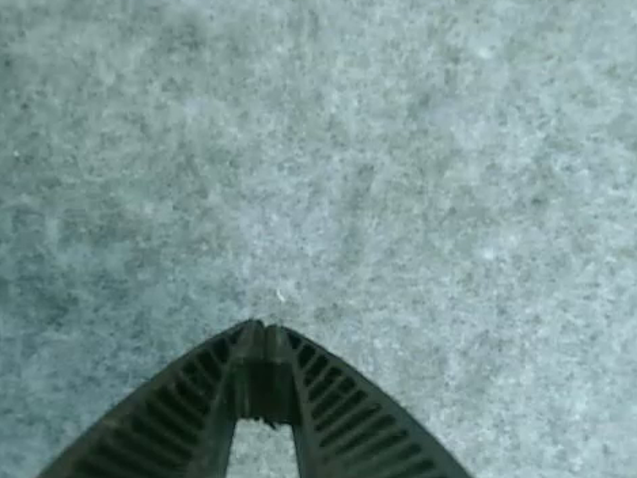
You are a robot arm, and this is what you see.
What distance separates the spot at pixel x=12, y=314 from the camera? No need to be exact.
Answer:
The spot at pixel x=12, y=314 is at a depth of 13 centimeters.
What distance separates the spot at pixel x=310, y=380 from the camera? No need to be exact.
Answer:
The spot at pixel x=310, y=380 is at a depth of 11 centimeters.
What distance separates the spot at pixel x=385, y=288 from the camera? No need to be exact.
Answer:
The spot at pixel x=385, y=288 is at a depth of 14 centimeters.
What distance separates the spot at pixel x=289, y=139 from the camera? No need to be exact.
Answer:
The spot at pixel x=289, y=139 is at a depth of 14 centimeters.
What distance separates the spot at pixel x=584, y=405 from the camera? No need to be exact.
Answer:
The spot at pixel x=584, y=405 is at a depth of 15 centimeters.
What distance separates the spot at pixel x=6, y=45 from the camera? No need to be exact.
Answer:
The spot at pixel x=6, y=45 is at a depth of 13 centimeters.
